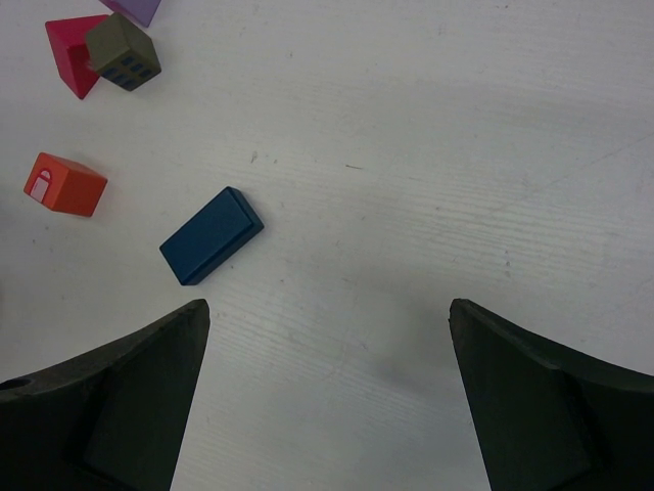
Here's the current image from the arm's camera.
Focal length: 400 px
**To crop this photo so the olive block at (121, 50) is cut out but the blue block at (228, 222) stays in, which side should be trimmed: left or right?**
left

**Suppose someone exchanges the positions of the orange-red cube at (62, 184) and the blue block at (228, 222); where would the blue block at (228, 222) sit relative to the orange-red cube at (62, 184) in the photo, left or right?**
left

**If the photo is revealed on screen with a downward wipe, which of the orange-red cube at (62, 184) or the olive block at (121, 50) shows up first?**
the olive block

**Which side of the frame, right or left, holds the olive block at (121, 50)?**
left

**If the image were rotated by two quarter turns, would the orange-red cube at (62, 184) sit on the left or right?**
right

